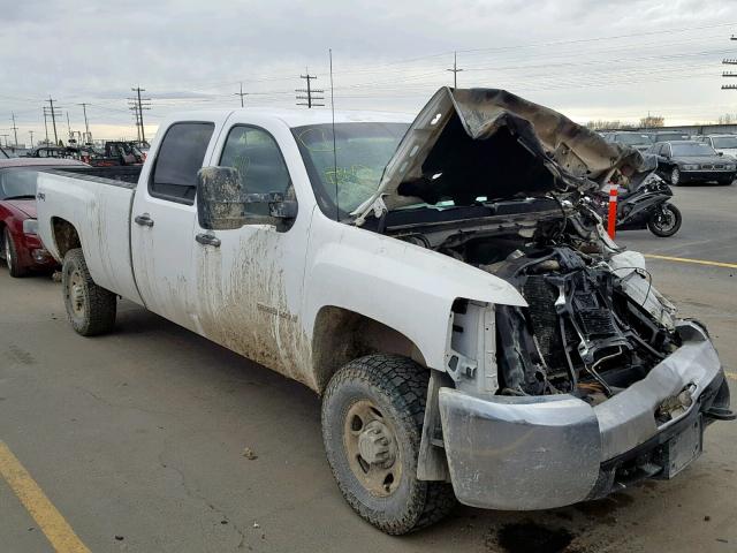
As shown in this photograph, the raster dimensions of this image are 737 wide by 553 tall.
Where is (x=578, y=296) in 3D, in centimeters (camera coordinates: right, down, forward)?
(106, 10, 358)

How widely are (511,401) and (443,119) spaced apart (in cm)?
130

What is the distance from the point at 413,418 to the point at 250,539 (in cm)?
100

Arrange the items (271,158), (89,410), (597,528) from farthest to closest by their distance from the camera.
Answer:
(89,410) > (271,158) > (597,528)

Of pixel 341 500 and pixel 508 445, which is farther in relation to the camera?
pixel 341 500

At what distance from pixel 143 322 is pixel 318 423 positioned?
3.27 meters

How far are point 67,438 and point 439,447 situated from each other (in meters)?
2.65

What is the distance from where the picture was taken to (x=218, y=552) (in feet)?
10.5

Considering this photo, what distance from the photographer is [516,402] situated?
2768 mm

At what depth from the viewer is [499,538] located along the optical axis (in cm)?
329

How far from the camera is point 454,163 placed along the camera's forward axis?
12.2 feet

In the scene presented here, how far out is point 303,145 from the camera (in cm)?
398

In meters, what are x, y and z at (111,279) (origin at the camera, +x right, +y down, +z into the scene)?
(-2.11, 0.02, 5.80)

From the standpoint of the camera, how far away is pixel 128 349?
6277 mm

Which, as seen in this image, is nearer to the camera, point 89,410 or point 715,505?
point 715,505

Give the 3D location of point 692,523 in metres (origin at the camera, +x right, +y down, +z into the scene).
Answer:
(1.54, 1.17, 3.36)

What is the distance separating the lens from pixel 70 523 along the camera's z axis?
3434 millimetres

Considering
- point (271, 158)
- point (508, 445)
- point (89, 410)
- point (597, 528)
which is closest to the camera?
point (508, 445)

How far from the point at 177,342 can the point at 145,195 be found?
180 cm

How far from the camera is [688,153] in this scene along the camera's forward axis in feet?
82.6

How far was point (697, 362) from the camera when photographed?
11.1ft

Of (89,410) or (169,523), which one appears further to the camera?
(89,410)

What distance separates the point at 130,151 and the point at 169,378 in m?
26.6
